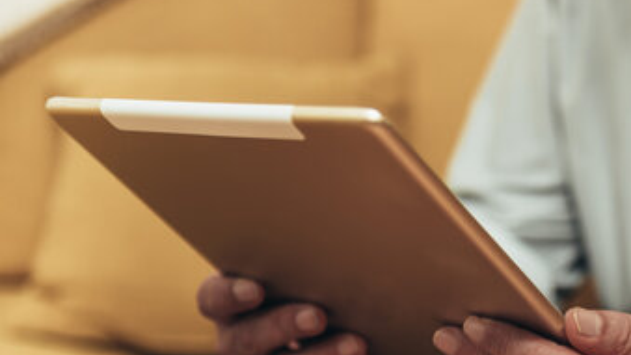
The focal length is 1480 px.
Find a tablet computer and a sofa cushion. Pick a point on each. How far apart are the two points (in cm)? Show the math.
Tablet computer: at (326, 233), depth ≈ 68.7 cm
Sofa cushion: at (123, 235), depth ≈ 117.1 cm
Offset across the image ≈ 21.8 cm
Depth offset = 117.1 - 68.7 = 48.4 cm
Straight-line distance = sqrt(offset across the image^2 + depth offset^2) = sqrt(21.8^2 + 48.4^2) = 53.1 cm
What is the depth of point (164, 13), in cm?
135.7
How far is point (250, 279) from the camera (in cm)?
79.7
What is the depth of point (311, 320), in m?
0.778
